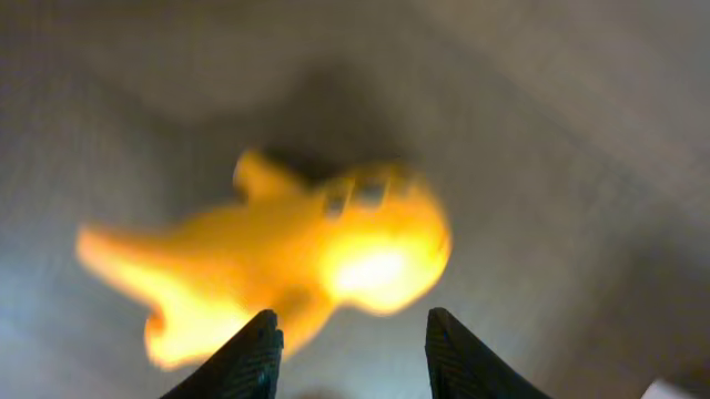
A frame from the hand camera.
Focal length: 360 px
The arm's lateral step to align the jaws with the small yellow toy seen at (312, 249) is 1.8 cm to the left.
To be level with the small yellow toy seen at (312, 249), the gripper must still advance 6.0 cm.
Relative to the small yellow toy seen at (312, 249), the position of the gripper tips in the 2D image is lower.
